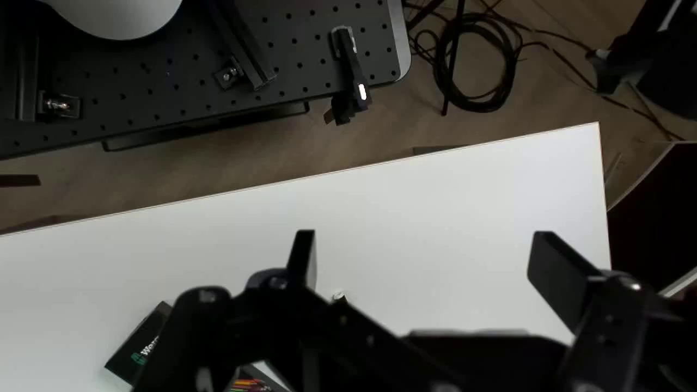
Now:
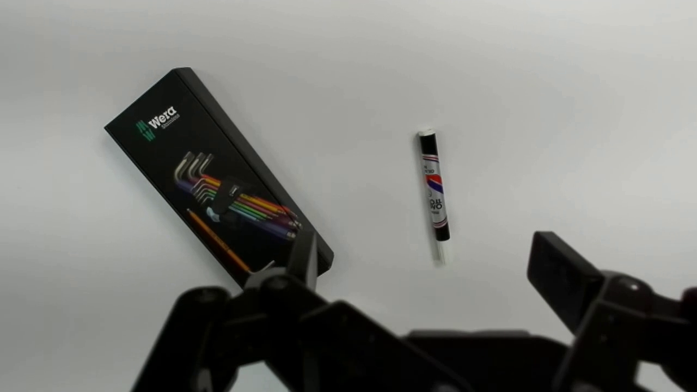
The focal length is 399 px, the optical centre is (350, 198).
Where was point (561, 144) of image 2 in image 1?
[423, 275]
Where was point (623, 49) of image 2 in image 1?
[437, 213]
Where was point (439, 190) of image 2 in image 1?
hidden
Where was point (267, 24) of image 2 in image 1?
[214, 257]
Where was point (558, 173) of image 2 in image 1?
[428, 293]
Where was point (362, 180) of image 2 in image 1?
hidden
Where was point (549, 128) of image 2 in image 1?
[412, 269]
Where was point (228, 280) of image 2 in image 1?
out of view
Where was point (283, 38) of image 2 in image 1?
[227, 262]
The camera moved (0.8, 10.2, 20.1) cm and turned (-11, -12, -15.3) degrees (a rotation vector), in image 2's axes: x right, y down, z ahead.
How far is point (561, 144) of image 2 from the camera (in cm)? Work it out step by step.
Match in image 1: (423, 275)
Lens distortion: small
With the camera's turn undone = (423, 275) rotated by (11, 12, 15.3) degrees = (496, 229)
Disparity in y = 229 − 144 = 85 px
Pixels from centre = 229 − 198 = 31 px
Depth = (focal length × move down − pixels from centre × move ahead) ÷ disparity = (399 × 10.2 − 31 × 20.1) ÷ 85 = (4069.8 − 623.1) ÷ 85 = 3446.7 ÷ 85 = 40.5 cm
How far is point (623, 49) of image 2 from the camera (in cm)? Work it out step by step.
Match in image 1: (437, 213)
Lens distortion: small
With the camera's turn undone = (437, 213) rotated by (11, 12, 15.3) degrees = (533, 171)
Disparity in y = 171 − 49 = 122 px
Pixels from centre = 171 − 198 = -27 px
Depth = (focal length × move down − pixels from centre × move ahead) ÷ disparity = (399 × 10.2 − (-27) × 20.1) ÷ 122 = (4069.8 − (-542.7)) ÷ 122 = 4612.5 ÷ 122 = 37.8 cm
